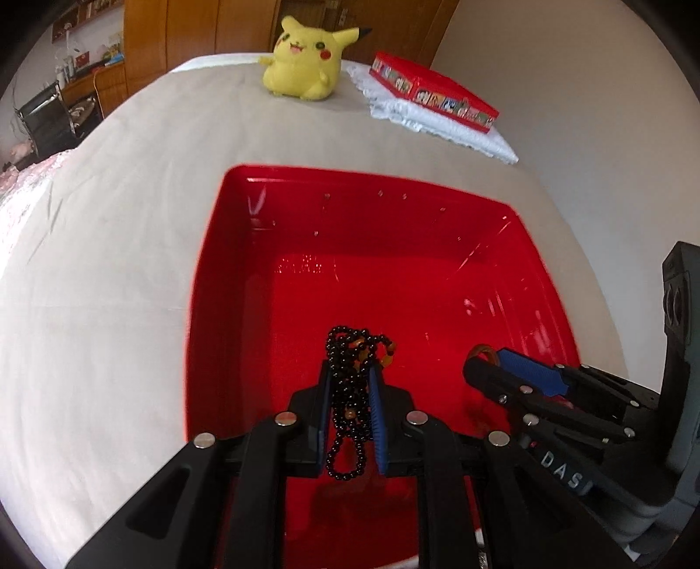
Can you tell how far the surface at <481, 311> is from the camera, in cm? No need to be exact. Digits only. 23
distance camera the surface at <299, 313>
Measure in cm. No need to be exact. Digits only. 19
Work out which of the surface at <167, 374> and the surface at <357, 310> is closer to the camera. surface at <167, 374>
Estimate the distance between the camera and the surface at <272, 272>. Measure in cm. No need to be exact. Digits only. 20
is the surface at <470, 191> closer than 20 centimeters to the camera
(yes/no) No
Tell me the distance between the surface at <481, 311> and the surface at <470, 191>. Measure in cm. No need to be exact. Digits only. 20
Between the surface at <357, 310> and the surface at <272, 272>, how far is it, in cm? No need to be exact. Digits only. 7
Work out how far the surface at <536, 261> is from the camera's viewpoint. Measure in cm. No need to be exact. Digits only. 19
